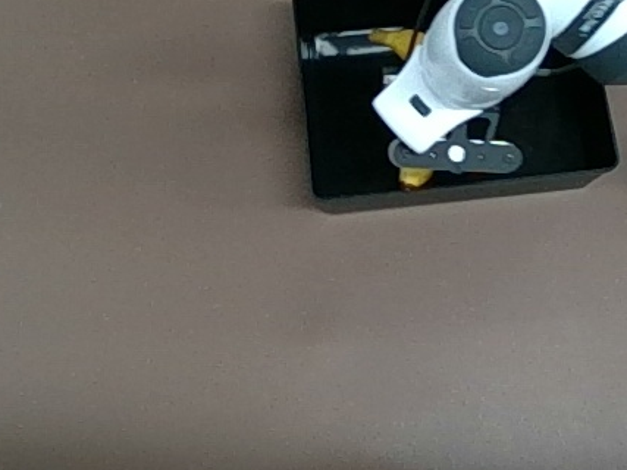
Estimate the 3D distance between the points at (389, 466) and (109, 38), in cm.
58.4
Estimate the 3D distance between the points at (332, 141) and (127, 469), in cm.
41.2
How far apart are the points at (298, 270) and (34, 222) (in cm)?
30.1
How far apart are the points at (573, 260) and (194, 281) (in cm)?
41.9
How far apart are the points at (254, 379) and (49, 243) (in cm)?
27.6
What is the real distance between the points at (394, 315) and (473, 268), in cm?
10.2
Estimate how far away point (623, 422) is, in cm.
100.6
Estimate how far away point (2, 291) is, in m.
1.048
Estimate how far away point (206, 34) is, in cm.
115.0
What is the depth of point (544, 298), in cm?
104.9
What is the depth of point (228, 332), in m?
1.036
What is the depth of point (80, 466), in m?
0.991
